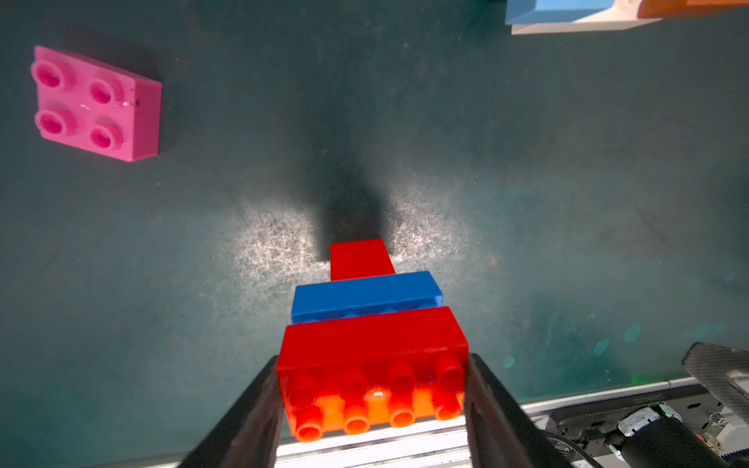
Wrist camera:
- Is the pink brick @ [100, 104] to your left, gripper-wise? Write 1 for yes and 0 for no.
- 1
- Is the blue brick @ [409, 291] to your left, gripper-wise? Write 1 for yes and 0 for no.
- 0
- Give the depth of the pink brick @ [100, 104] relative to the camera. Report lengths in inches.
- 4.0 inches.
- My camera shows the pink brick @ [100, 104]; should I move up or down in this frame to point straight at it?
- Up.
